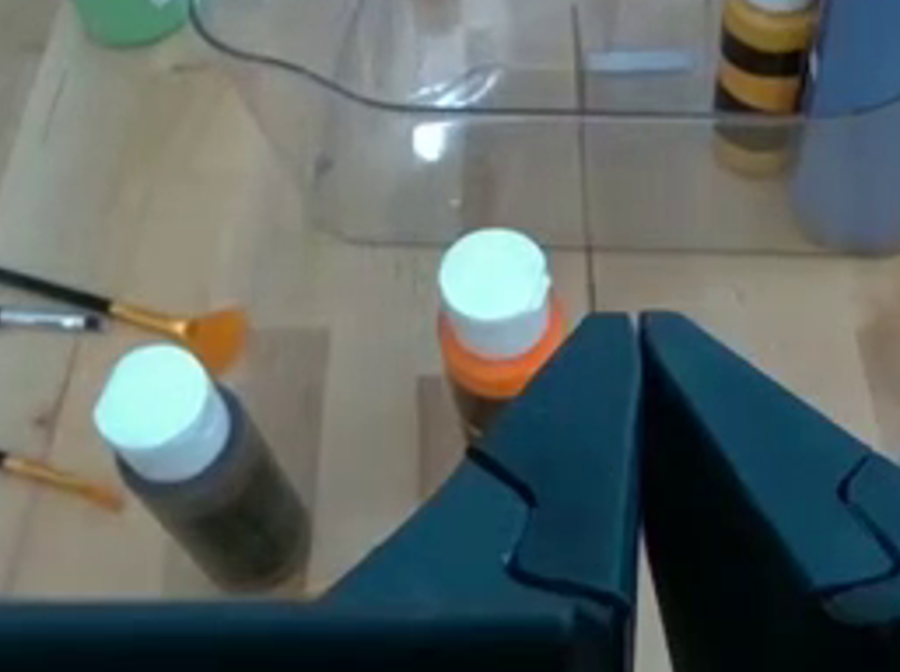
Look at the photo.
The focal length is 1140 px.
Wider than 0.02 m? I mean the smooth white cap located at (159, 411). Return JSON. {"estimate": true}
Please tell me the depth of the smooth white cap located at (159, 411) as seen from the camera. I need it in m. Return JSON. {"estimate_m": 0.262}
